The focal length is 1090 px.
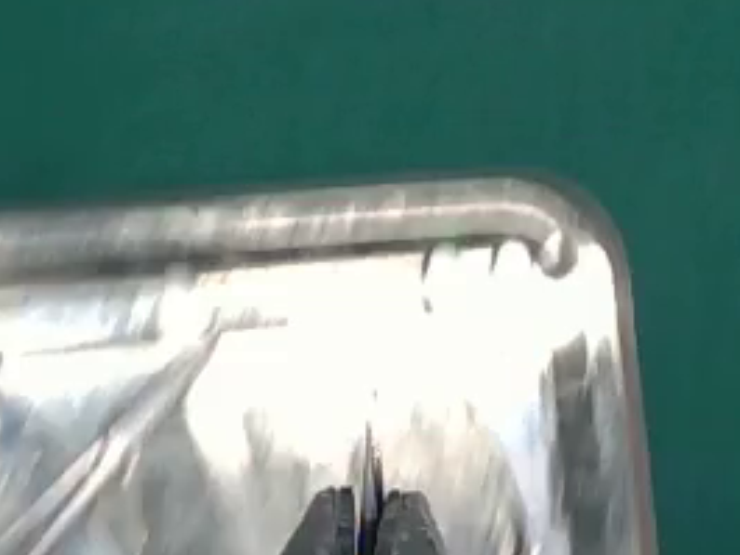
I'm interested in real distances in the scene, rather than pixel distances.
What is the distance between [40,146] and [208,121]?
4.6 centimetres

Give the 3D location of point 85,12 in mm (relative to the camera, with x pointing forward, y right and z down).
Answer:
(314, -79, -74)

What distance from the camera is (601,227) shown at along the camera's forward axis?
33.3 cm

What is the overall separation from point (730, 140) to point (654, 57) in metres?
0.04

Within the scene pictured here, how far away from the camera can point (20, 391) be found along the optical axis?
29.9 centimetres

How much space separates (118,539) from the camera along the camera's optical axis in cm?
29.9

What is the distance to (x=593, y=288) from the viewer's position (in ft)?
1.08

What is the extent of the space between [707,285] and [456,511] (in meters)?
0.11

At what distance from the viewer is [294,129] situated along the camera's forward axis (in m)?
0.32

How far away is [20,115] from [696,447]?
222 mm

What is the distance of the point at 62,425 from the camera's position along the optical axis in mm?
300

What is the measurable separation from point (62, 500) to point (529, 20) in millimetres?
196

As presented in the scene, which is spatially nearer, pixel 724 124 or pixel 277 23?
pixel 277 23

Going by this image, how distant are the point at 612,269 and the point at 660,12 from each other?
8.5 cm

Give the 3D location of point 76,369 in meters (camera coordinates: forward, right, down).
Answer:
(0.302, -0.080, 0.025)

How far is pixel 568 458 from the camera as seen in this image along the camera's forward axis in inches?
12.66

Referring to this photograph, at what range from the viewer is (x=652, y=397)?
330mm

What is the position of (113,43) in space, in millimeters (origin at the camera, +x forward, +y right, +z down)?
(314, -72, -66)

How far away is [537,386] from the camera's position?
1.058ft
